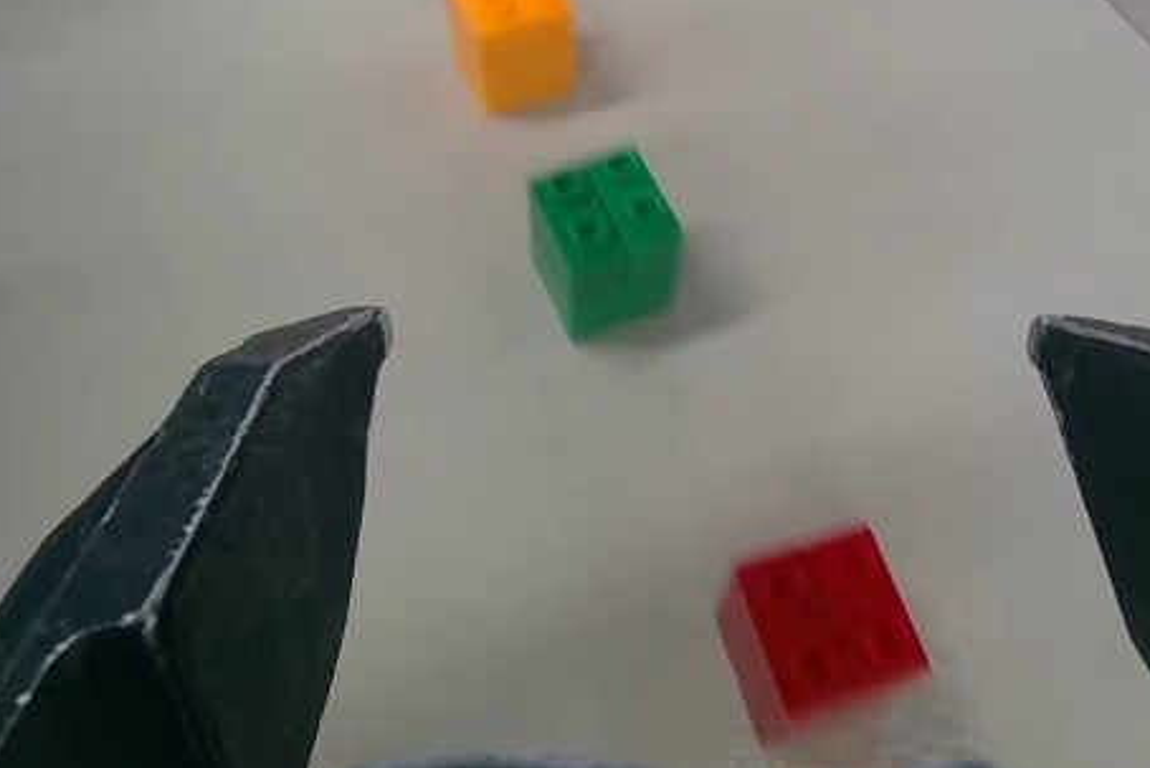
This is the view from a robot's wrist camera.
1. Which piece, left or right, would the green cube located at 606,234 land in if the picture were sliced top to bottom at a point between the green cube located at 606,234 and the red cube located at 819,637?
Left
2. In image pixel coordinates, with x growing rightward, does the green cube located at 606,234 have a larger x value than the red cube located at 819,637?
No
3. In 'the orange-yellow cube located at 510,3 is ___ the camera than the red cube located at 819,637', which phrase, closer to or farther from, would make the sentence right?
Farther from
